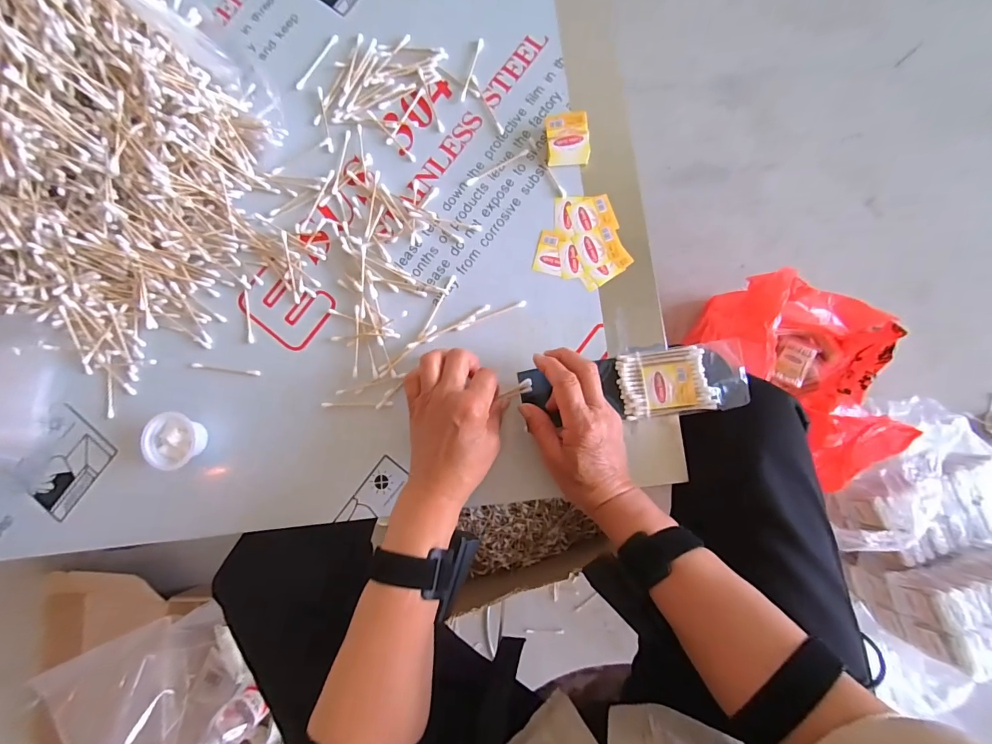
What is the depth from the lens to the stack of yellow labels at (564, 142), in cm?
42.5
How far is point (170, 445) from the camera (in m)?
0.40
